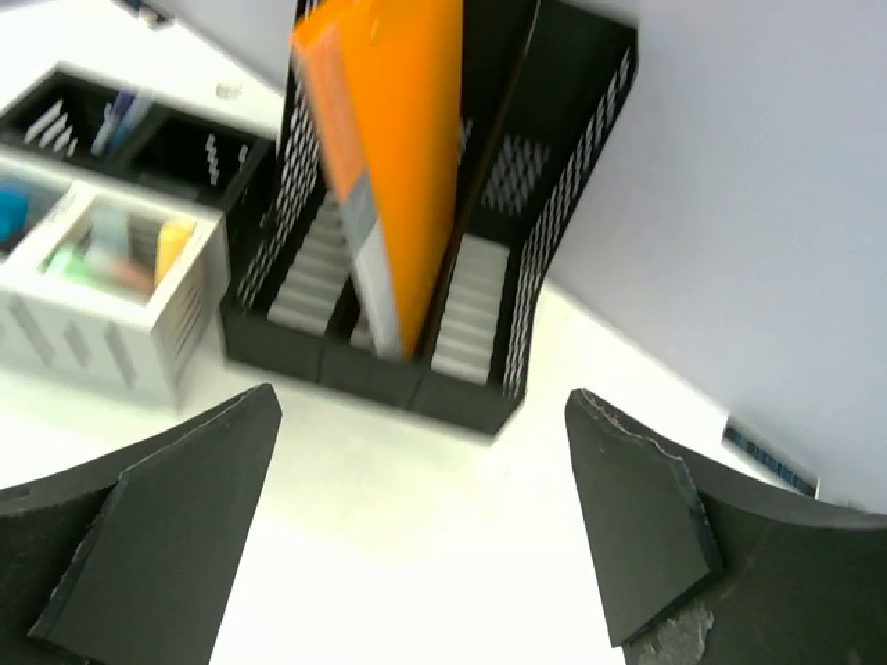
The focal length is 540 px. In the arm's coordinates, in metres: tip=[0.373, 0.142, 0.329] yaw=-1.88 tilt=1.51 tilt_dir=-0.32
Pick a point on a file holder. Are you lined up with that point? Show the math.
File holder: at (568, 79)
Spot straight below the gripper: (332, 602)
Gap right in the image ≈ 0.144 m
Gap up in the image ≈ 0.404 m
Image right, in the arm's axes = (cos(yaw), sin(yaw)) = (cos(-1.88), sin(-1.88)) = (-0.304, -0.953)
Image up, in the arm's axes = (-sin(yaw), cos(yaw)) = (0.953, -0.304)
Move = gap right × image right + gap up × image up = 0.144 × (-0.304, -0.953) + 0.404 × (0.953, -0.304) = (0.341, -0.260) m
Target = tip + move = (0.373, 0.142) + (0.341, -0.260) = (0.714, -0.118) m
Length of the move = √(0.341² + (-0.260)²) = 0.429 m
Lined up (within 0.02 m)? 0.429 ≥ 0.02, so no
